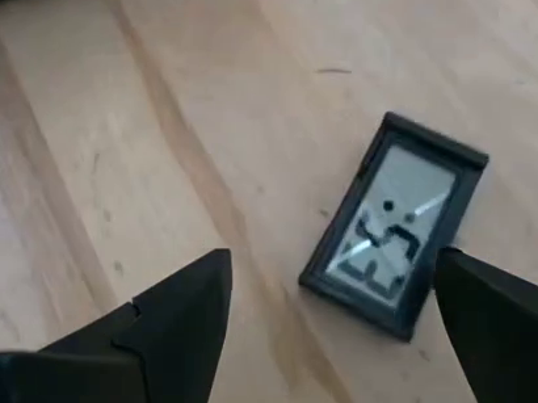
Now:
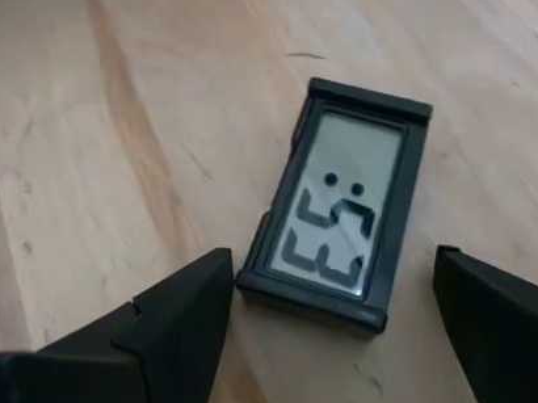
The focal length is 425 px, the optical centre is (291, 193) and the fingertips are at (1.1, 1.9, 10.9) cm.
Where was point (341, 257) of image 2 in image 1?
[385, 274]
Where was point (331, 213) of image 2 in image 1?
[384, 234]
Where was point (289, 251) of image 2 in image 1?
[344, 261]
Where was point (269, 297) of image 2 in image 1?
[325, 296]
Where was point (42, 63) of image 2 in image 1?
[94, 97]
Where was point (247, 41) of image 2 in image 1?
[276, 60]
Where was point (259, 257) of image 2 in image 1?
[319, 263]
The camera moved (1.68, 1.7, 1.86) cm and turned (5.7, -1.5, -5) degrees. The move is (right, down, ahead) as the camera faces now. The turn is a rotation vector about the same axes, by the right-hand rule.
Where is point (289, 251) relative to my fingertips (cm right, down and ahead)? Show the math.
In image 1: (344, 261)
Lens distortion: small
Without the rotation = (344, 261) rotated by (-5.7, 1.5, 5) degrees = (348, 310)
Disparity in x = 348 - 289 = 59 px
Pixels from centre = 348 - 291 = 57 px
Depth = (focal length × move right - pixels from centre × move ahead) / disparity = (425 × 1.68 - 57 × 1.86) / 59 = (714 - 106.02) / 59 = 607.98 / 59 = 10.3 cm
Right of the camera = (x - centre x) × depth / focal length = (289 - 291) × 10.3 / 425 = 0.0 cm
Down from the camera = (y - centre y) × depth / focal length = (251 - 193) × 10.3 / 425 = 1.4 cm
Offset = (right, down, depth) - fingertips = (0.0, 1.4, 10.3) - (1.1, 1.9, 10.9) = (-1.1, -0.5, -0.6) cm
Between the fingers? yes
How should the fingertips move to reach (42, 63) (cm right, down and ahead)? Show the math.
In image 1: (94, 97)
Lens distortion: small
Without the rotation = (94, 97) rotated by (-5.7, 1.5, 5) degrees = (118, 126)
Disparity in x = 118 - 42 = 76 px
Pixels from centre = 118 - 291 = -173 px
Depth = (focal length × move right - pixels from centre × move ahead) / disparity = (425 × 1.68 - (-173) × 1.86) / 76 = (714 - (-321.78)) / 76 = 1035.78 / 76 = 13.6 cm
Right of the camera = (x - centre x) × depth / focal length = (42 - 291) × 13.6 / 425 = -8.0 cm
Down from the camera = (y - centre y) × depth / focal length = (63 - 193) × 13.6 / 425 = -4.2 cm
Offset = (right, down, depth) - fingertips = (-8.0, -4.2, 13.6) - (1.1, 1.9, 10.9) = (-9.1, -6.1, 2.7) cm
Between the fingers? no
